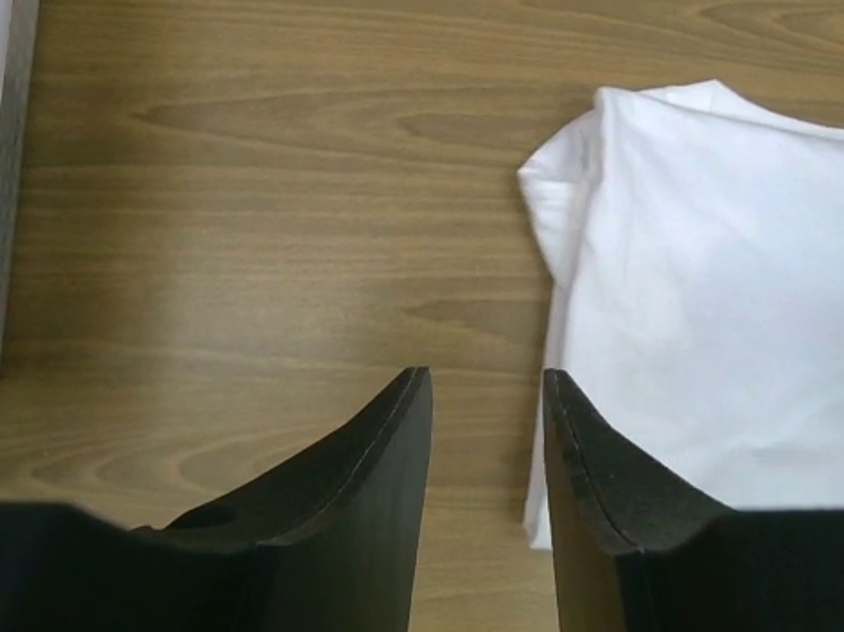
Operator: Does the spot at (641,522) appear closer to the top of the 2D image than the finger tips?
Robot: No.
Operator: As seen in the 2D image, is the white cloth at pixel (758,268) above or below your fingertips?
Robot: Above.
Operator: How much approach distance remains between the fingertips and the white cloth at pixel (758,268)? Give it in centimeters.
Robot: 16.4 cm.
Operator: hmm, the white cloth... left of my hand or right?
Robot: Right.
